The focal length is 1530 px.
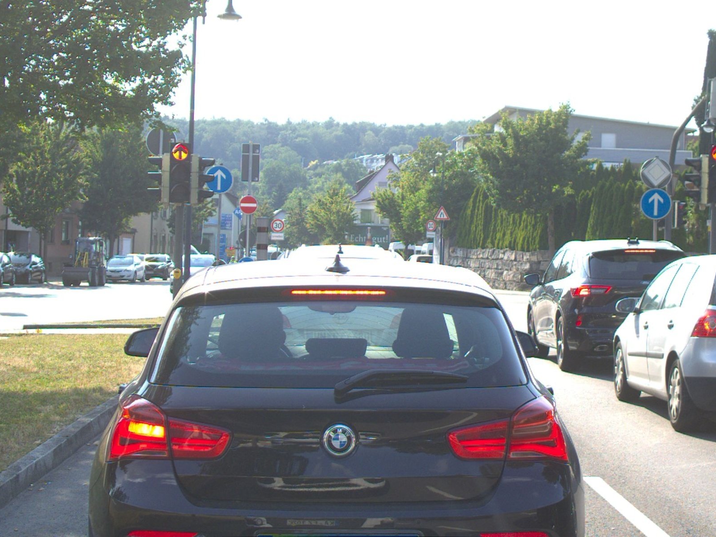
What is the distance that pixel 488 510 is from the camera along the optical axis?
4837 millimetres

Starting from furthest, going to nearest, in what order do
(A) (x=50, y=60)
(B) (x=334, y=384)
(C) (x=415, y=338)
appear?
(A) (x=50, y=60), (C) (x=415, y=338), (B) (x=334, y=384)

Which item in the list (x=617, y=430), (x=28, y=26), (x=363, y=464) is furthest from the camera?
(x=28, y=26)

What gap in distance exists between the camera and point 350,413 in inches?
194

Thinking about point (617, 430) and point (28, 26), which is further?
point (28, 26)

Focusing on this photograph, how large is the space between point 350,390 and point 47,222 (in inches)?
2919

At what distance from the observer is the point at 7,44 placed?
611 inches

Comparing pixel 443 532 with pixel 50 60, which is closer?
pixel 443 532

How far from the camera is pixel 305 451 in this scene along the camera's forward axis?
192 inches

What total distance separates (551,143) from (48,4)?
46.6 meters

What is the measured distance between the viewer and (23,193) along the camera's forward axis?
7850cm

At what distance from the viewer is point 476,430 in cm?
489

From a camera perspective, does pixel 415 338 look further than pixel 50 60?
No

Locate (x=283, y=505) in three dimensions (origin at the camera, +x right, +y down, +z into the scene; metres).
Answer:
(-0.23, 0.74, 4.81)

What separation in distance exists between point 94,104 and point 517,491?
1278 cm

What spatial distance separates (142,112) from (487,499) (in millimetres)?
12522

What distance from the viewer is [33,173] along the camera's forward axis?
75.8m

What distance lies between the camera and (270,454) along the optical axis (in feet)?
15.9

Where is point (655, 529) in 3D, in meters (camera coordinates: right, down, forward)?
(1.61, 1.40, 8.33)

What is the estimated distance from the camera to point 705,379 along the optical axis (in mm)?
12158

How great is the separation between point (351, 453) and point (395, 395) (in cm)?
23

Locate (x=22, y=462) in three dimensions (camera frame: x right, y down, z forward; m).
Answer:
(-2.14, 1.23, 9.75)

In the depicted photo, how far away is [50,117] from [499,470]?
12.4m
